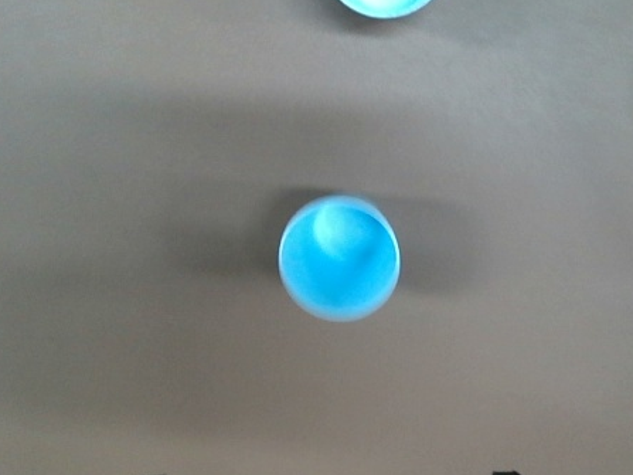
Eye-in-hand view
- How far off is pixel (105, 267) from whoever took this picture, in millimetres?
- around 454 millimetres
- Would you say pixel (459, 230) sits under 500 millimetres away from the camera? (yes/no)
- yes
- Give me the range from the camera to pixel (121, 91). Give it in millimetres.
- around 416 millimetres
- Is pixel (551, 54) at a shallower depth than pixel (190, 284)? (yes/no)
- yes
